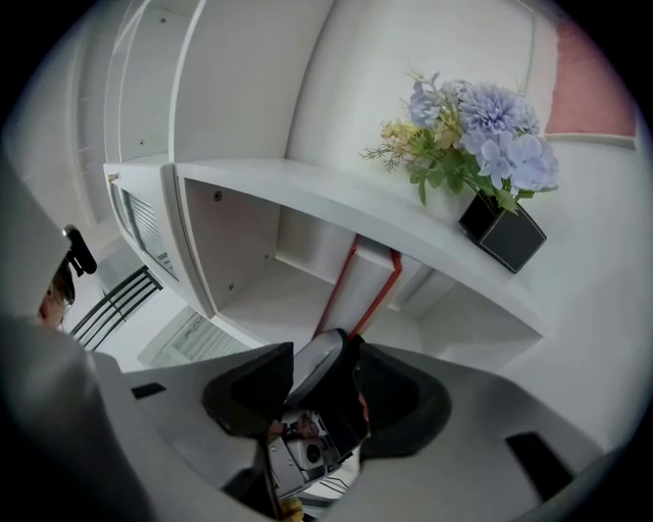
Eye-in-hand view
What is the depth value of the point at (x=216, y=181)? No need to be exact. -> about 10 cm
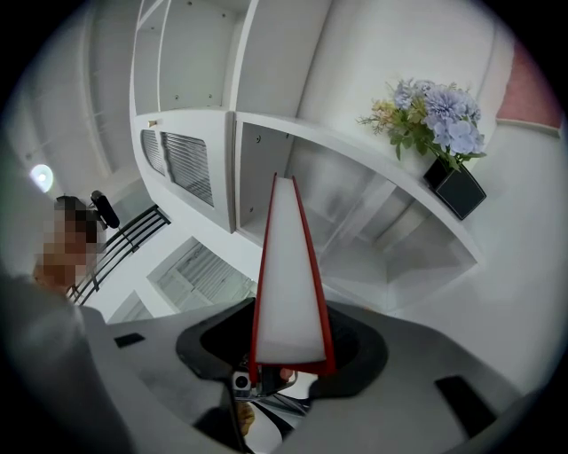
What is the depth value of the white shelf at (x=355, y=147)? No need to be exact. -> about 14 cm
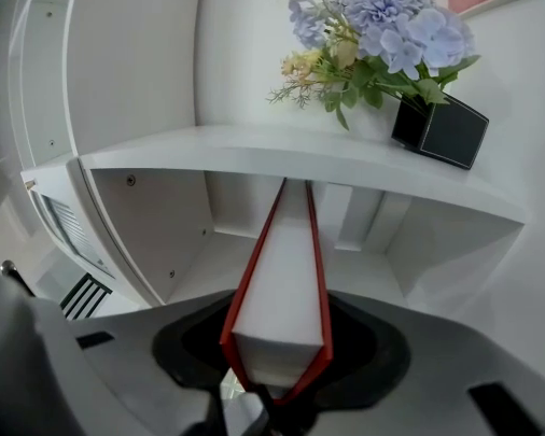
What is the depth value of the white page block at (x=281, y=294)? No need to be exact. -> about 8 cm
